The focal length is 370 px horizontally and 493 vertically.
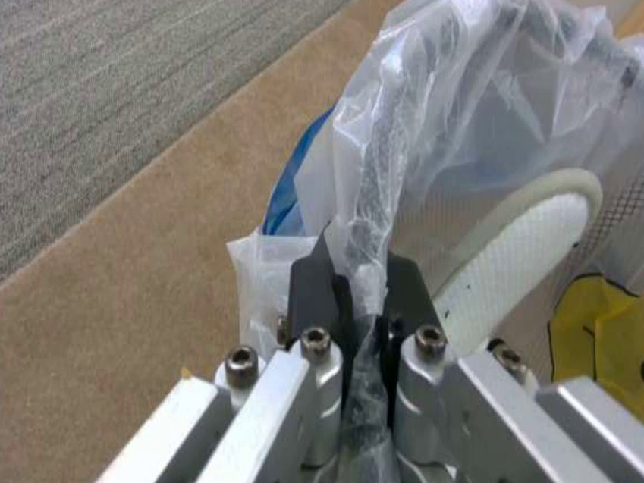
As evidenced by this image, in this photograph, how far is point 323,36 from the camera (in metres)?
0.86

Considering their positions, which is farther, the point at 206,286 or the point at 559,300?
the point at 206,286

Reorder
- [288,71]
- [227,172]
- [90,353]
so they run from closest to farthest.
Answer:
[90,353]
[227,172]
[288,71]

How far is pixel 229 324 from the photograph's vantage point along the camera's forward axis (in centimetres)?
50.4

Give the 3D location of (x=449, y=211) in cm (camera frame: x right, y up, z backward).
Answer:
(6.5, 1.1, -18.9)

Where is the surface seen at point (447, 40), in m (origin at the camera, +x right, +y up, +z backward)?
(0.044, 0.053, -0.132)

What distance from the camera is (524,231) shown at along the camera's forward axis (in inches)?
7.24

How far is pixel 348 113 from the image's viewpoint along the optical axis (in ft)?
0.42

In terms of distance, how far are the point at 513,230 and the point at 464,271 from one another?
0.090 feet

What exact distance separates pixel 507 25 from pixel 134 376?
0.46 metres

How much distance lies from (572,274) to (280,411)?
21.0cm

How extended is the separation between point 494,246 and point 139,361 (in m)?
0.42

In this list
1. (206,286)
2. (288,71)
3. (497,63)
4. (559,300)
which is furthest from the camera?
(288,71)

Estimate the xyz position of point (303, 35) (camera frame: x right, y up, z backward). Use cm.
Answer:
(-4.0, 34.8, -84.4)

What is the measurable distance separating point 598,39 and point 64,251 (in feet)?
1.84

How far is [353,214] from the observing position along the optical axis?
0.12 m

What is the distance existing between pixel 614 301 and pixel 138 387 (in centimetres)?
45.9

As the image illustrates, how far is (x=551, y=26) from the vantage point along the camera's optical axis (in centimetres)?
15.4

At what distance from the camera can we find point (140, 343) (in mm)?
458

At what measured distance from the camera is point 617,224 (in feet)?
0.64

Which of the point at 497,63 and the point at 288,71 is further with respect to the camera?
the point at 288,71

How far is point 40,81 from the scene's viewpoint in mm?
577

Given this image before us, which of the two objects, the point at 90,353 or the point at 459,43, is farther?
the point at 90,353
